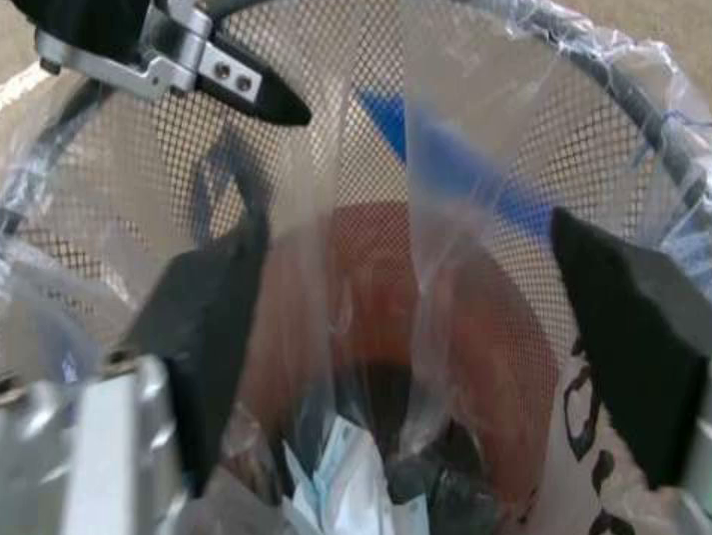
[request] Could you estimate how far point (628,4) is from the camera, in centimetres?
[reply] Maybe 100 cm.
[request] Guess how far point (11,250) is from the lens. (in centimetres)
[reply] It's roughly 17 cm from the lens.
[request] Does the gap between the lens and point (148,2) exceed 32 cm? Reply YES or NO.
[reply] NO
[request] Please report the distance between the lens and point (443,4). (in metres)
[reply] 0.22 m, roughly.
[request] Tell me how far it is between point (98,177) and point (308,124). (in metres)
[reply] Roughly 0.10 m.
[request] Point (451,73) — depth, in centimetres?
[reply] Close to 24 cm.
